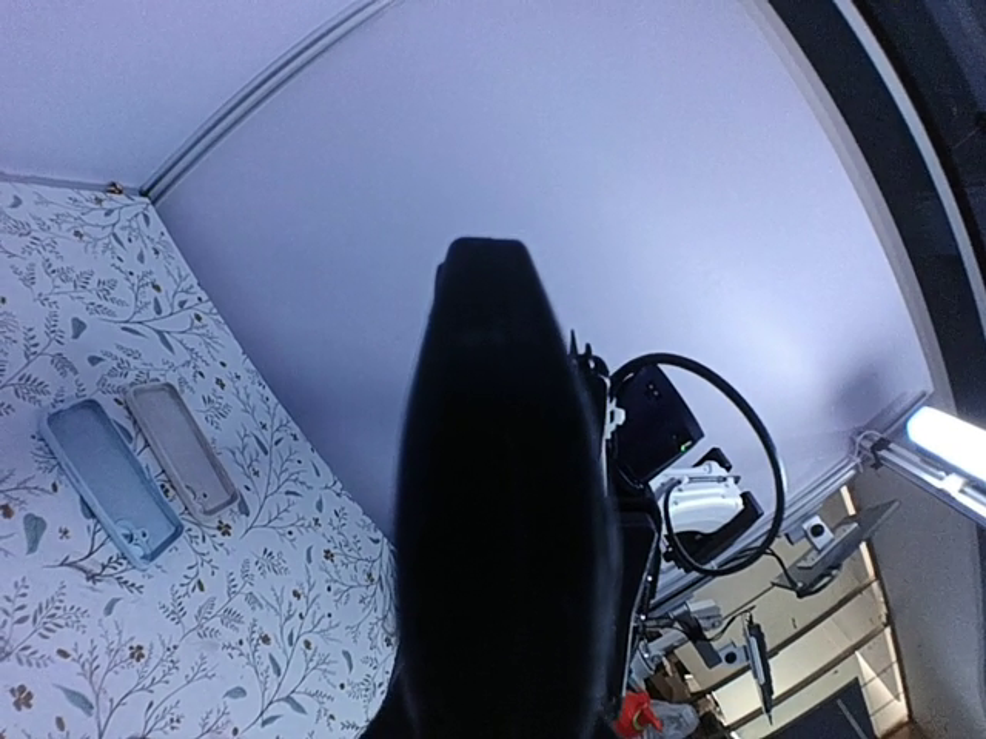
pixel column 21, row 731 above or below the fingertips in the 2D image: below
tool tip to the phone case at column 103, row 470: 16.3 in
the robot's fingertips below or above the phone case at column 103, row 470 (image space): below
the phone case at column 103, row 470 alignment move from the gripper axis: left 12.7 in; down 5.7 in
